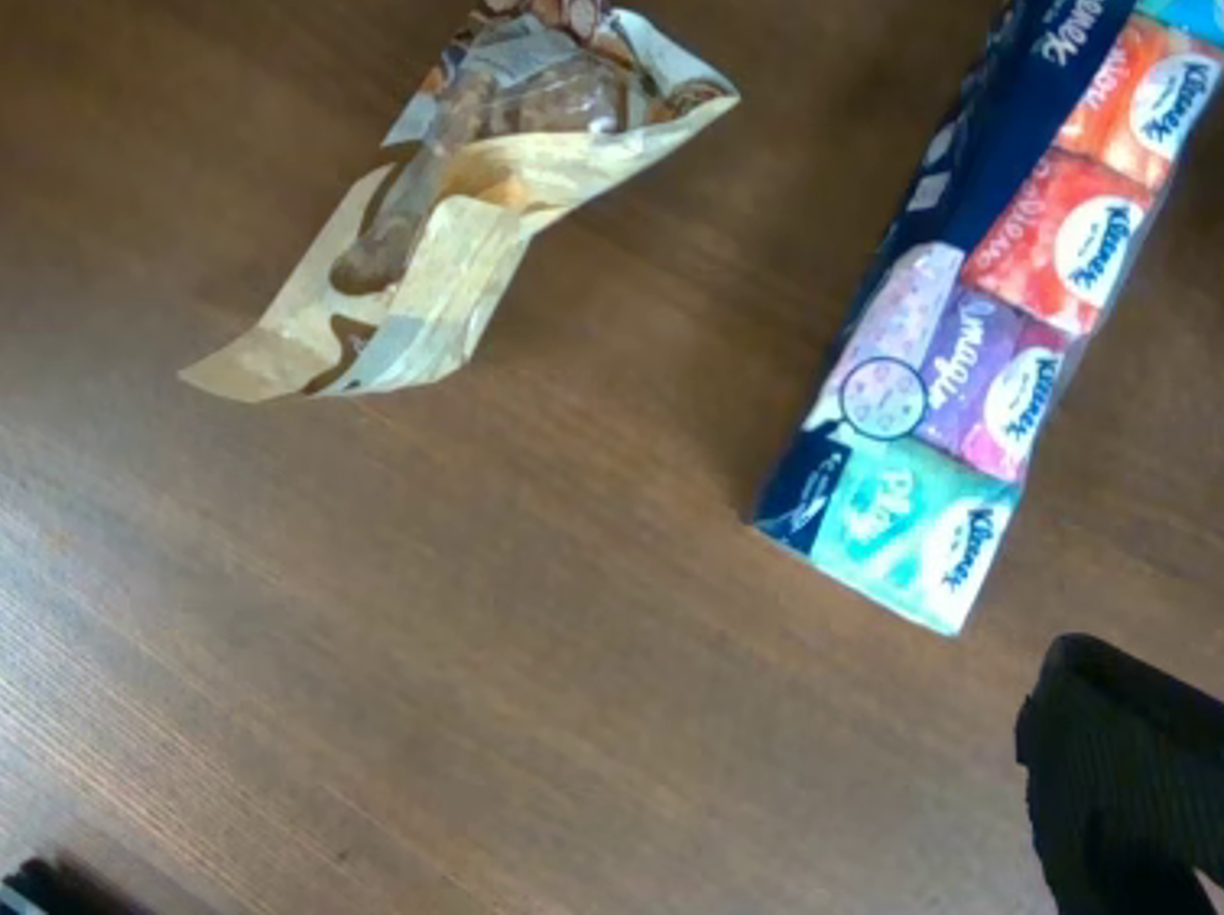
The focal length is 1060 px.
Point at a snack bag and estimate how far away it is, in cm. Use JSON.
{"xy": [563, 98], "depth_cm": 36.1}
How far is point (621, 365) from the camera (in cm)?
41.2
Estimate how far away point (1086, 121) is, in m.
0.346
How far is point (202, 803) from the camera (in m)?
0.411
